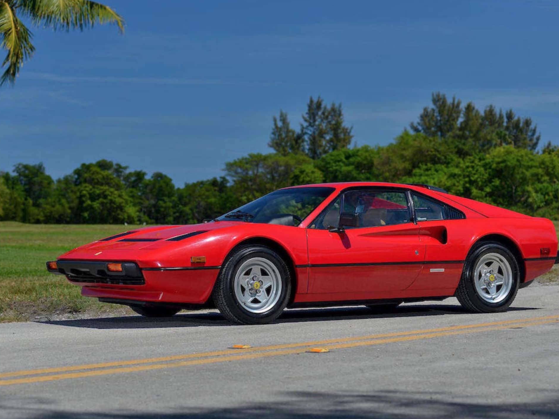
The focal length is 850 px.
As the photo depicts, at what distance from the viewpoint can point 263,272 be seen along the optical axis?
7.98 m

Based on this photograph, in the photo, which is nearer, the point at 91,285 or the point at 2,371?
the point at 2,371

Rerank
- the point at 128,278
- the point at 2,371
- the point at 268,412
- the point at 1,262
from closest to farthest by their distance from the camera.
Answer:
the point at 268,412 < the point at 2,371 < the point at 128,278 < the point at 1,262

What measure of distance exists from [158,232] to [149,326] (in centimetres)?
93

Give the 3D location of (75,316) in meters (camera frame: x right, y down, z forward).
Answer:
(-2.18, 1.14, 9.10)

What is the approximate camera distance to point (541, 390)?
470 centimetres

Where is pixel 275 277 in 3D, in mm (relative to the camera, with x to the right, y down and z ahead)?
(-39, 634, 7966)

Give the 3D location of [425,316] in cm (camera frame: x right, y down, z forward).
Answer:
(152, 111, 888)

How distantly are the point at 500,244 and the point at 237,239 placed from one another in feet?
10.6

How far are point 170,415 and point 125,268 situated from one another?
141 inches

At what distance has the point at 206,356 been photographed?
5.94 metres

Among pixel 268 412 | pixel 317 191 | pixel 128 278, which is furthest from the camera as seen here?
pixel 317 191

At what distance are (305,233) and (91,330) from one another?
2182 millimetres

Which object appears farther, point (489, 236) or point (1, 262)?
point (1, 262)

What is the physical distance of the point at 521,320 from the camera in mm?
8252

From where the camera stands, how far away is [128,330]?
298 inches

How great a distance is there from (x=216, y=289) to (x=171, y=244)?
575mm

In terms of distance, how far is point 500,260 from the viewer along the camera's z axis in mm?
9345

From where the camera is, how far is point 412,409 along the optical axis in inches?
166

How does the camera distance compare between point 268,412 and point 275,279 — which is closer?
point 268,412

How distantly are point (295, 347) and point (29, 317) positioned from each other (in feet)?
11.8

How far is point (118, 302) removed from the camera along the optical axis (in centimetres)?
799

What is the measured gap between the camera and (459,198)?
31.1ft
